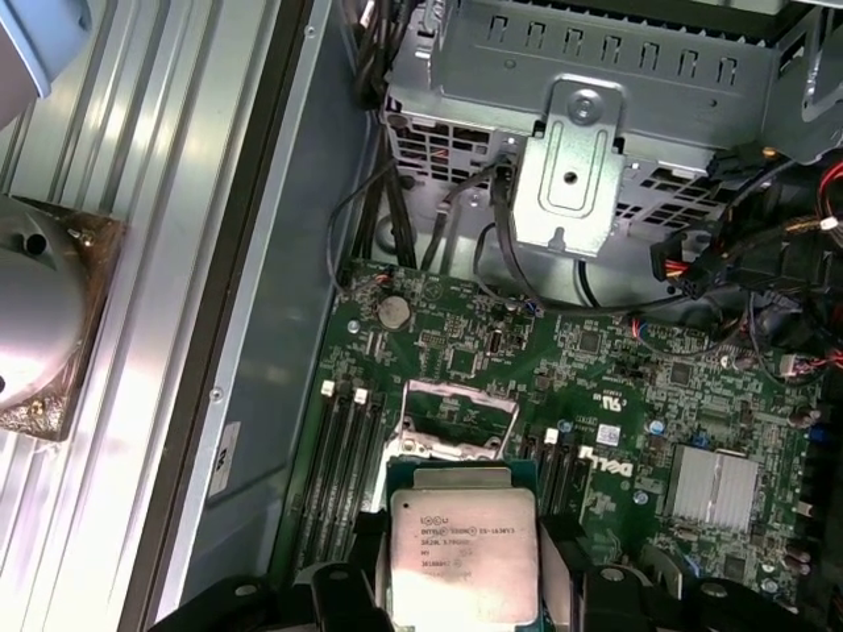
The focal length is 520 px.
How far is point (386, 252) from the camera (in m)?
0.351
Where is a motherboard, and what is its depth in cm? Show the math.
Position in the image: (675, 453)
Endpoints: (305, 416), (806, 446)
Apparent size = sqrt((806 - 305)^2 + (446 - 416)^2) = 502 px
Physical size ≈ 30.5 cm
Depth = focal length * physical size / apparent size = 520 * 30.5 / 502 = 31.6 cm
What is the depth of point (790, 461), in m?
0.310
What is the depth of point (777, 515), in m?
0.307
